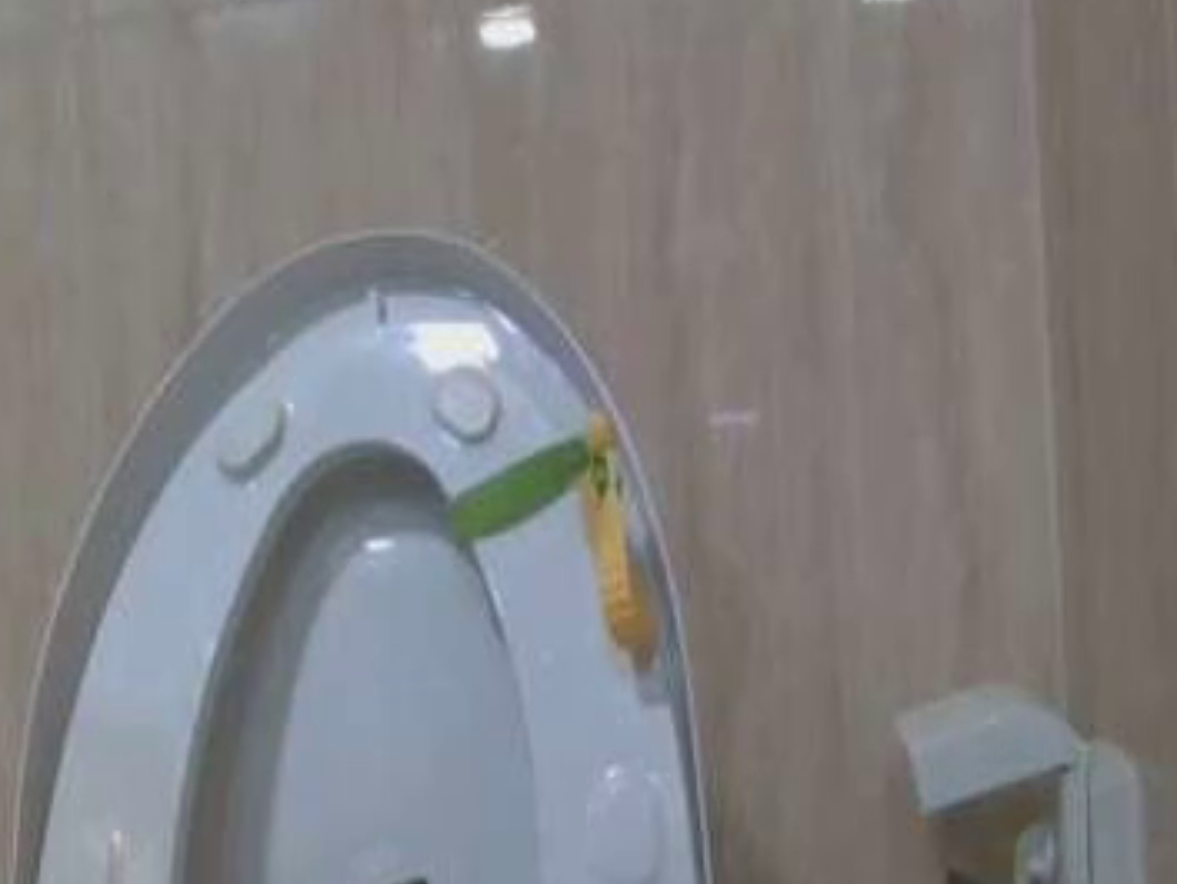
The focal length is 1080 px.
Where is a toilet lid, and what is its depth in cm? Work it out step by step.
Position in the image: (311, 695)
Edges: (20, 803), (693, 732)
Apparent size = √((693 - 20)² + (803 - 732)²) = 677 px
True size ≈ 38.3 cm
Depth = focal length · true size / apparent size = 1080 · 38.3 / 677 = 61.1 cm
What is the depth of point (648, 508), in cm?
57.7
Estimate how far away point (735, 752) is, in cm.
90.1
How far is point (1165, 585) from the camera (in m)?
0.687
